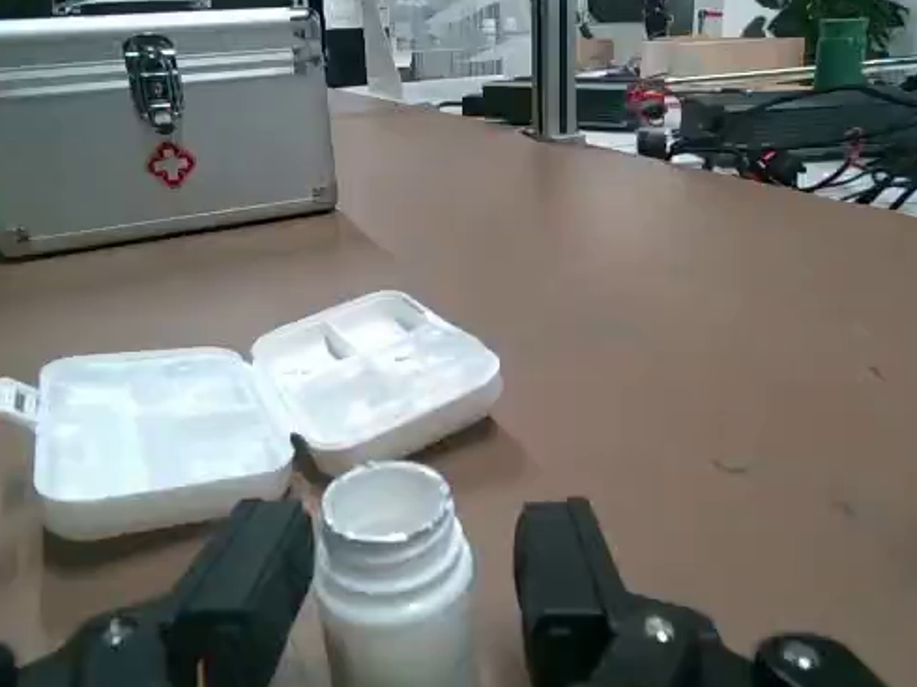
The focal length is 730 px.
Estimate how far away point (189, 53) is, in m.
0.508
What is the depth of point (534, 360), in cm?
32.5
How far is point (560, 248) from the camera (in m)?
0.477
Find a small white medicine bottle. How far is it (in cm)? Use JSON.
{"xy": [395, 588], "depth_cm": 13.6}
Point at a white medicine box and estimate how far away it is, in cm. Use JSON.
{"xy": [249, 405], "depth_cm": 26.7}
